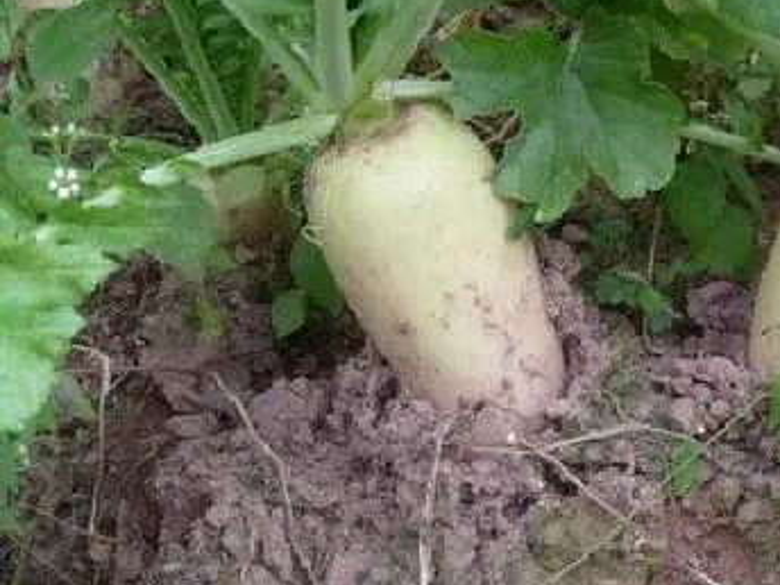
the partially buried radish seen at (436, 264) real width ... 8.1 centimetres
the broad green leaf seen at (570, 109) measured width ... 8.7 centimetres
the broad green leaf seen at (570, 109) camera distance ... 110.0 centimetres
